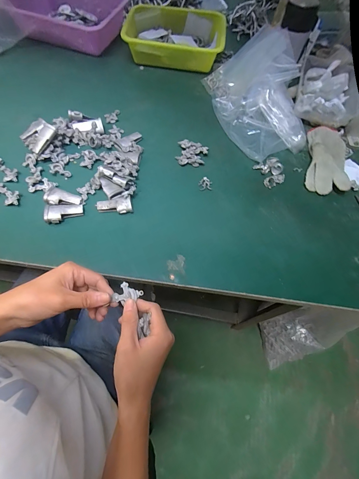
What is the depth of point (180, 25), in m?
0.621
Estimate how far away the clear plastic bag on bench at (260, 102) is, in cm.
55.5
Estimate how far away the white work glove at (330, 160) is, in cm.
52.7
